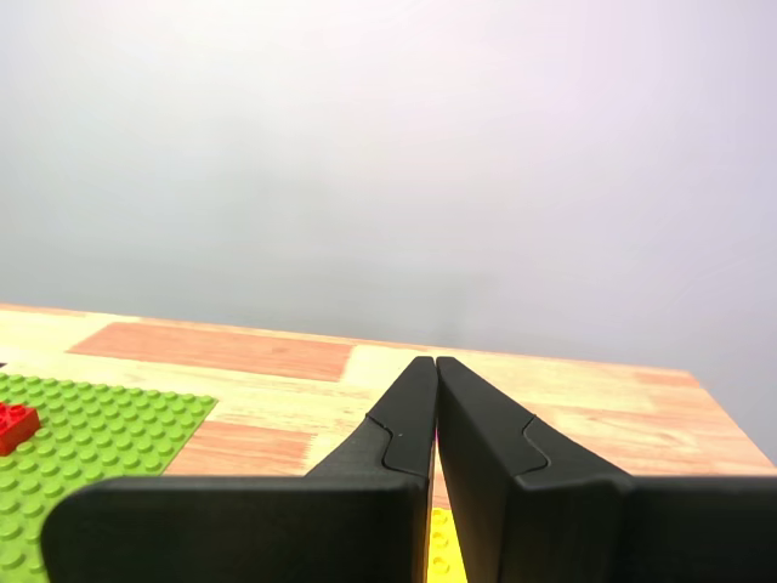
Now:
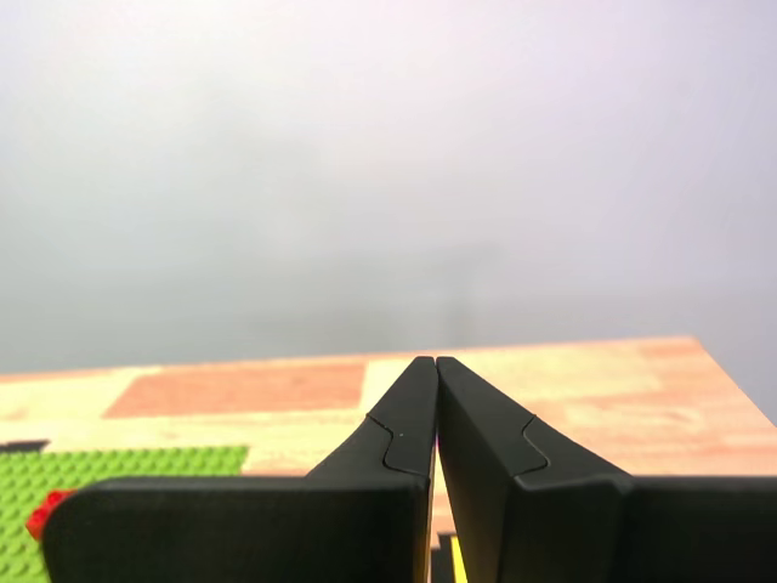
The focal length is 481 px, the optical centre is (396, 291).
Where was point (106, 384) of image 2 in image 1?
[77, 323]
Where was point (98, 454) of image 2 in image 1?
[54, 383]
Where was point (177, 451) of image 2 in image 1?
[140, 392]
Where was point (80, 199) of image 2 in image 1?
[89, 158]
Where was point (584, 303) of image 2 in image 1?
[573, 348]
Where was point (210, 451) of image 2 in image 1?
[175, 396]
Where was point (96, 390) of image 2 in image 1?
[65, 327]
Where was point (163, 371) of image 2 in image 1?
[140, 321]
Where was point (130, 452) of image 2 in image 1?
[89, 385]
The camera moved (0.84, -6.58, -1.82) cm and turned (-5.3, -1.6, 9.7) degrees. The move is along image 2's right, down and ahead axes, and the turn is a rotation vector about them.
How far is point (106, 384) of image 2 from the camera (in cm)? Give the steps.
Same point in image 1: (77, 323)
Lens distortion: small
Without the rotation = (77, 323) rotated by (5.3, 1.6, -9.7) degrees = (104, 329)
Disparity in y = 329 − 384 = -55 px
Pixels from centre = 329 − 291 = 38 px
Depth = (focal length × move down − pixels from centre × move ahead) / disparity = (481 × (-6.58) − 38 × (-1.82)) / (-55) = (-3164.98 − (-69.16)) / (-55) = -3095.82 / (-55) = 56.3 cm
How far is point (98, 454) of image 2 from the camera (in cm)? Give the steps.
Same point in image 1: (54, 383)
Lens distortion: small
Without the rotation = (54, 383) rotated by (5.3, 1.6, -9.7) degrees = (96, 389)
Disparity in y = 389 − 454 = -65 px
Pixels from centre = 389 − 291 = 98 px
Depth = (focal length × move down − pixels from centre × move ahead) / disparity = (481 × (-6.58) − 98 × (-1.82)) / (-65) = (-3164.98 − (-178.36)) / (-65) = -2986.62 / (-65) = 45.9 cm
